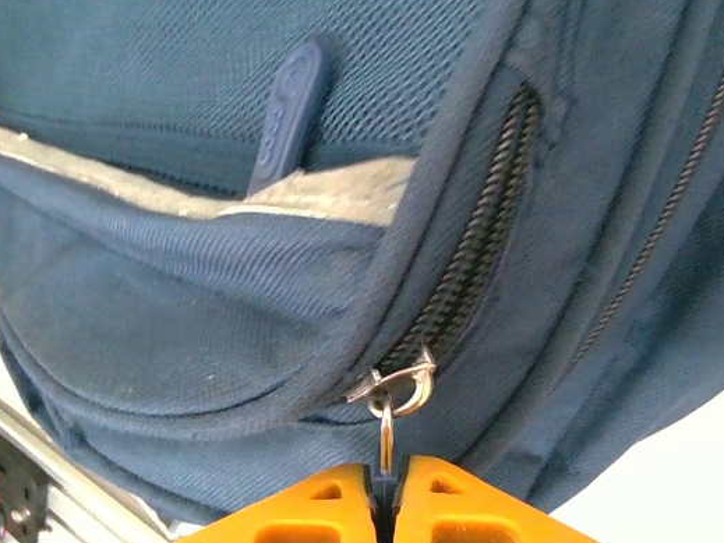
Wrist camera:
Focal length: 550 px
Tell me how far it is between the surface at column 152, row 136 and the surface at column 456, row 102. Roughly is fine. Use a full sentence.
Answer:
Measured point to point, the surface at column 152, row 136 and the surface at column 456, row 102 are 4 in apart.
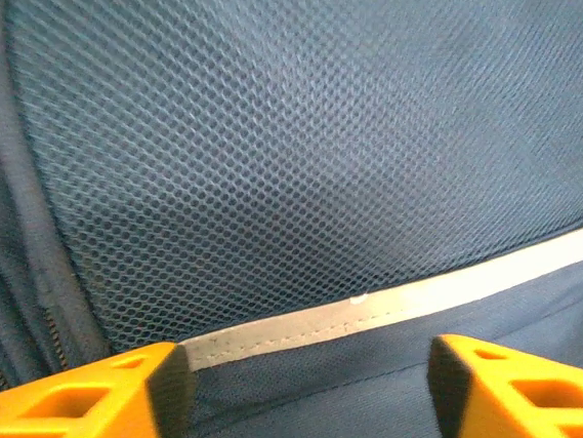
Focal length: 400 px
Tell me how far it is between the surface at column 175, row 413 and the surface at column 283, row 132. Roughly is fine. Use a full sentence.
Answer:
Measured point to point, the surface at column 175, row 413 and the surface at column 283, row 132 are 3 in apart.
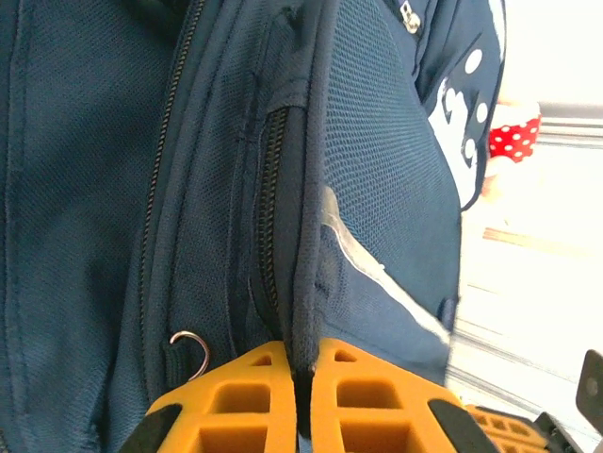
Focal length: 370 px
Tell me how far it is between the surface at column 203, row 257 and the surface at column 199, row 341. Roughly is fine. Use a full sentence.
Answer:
Measured point to point, the surface at column 203, row 257 and the surface at column 199, row 341 are 1 in apart.
